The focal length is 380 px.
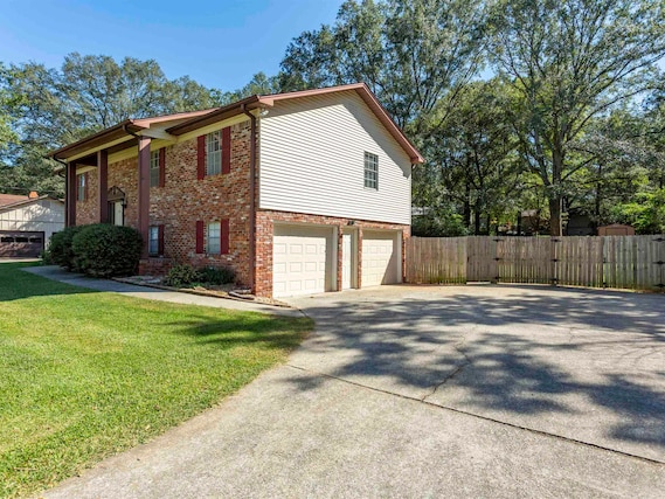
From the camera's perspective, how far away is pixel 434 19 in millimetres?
21106

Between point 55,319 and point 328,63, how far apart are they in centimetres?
2184

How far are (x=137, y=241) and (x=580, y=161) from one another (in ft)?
77.2

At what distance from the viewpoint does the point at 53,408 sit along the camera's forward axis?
344 centimetres

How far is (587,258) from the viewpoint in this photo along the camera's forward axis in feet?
42.9

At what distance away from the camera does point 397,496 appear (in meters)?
2.32

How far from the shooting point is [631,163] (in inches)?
675

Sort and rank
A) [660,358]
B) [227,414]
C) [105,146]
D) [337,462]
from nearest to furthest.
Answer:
[337,462] < [227,414] < [660,358] < [105,146]

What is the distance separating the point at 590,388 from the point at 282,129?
9308mm

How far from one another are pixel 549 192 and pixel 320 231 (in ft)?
45.4

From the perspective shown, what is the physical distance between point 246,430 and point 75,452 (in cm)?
119

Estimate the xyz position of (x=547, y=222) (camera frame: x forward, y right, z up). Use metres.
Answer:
(30.41, 17.56, 2.18)

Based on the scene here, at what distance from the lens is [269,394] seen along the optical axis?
3906mm

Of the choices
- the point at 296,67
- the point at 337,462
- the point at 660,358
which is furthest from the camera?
the point at 296,67

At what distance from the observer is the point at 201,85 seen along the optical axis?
39548mm

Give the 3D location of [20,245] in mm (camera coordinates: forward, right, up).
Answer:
(28419, -22566, 248)

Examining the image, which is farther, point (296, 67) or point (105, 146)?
point (296, 67)

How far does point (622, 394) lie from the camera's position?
3686 mm

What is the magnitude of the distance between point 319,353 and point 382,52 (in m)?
22.0

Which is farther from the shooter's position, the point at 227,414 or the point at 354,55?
the point at 354,55

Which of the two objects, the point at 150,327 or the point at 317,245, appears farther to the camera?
the point at 317,245

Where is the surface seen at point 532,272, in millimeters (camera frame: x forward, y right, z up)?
(14201, 7609, -892)

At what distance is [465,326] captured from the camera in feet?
22.1
